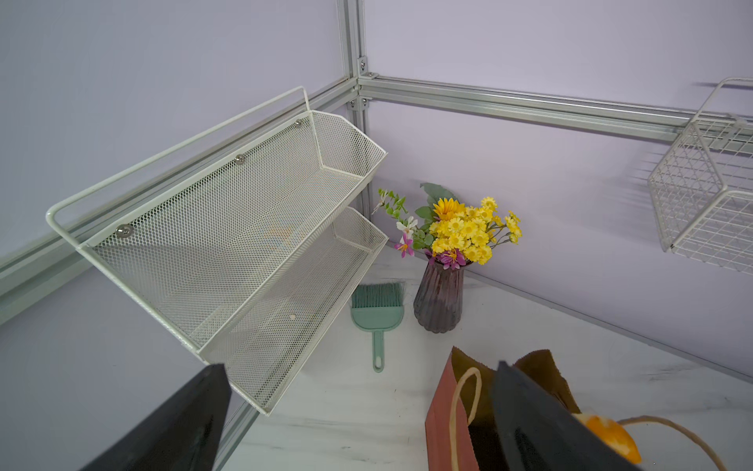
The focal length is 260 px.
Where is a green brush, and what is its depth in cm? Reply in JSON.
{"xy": [377, 309], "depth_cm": 61.3}
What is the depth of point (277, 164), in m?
0.403
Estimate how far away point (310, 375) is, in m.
0.529
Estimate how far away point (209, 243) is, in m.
0.337
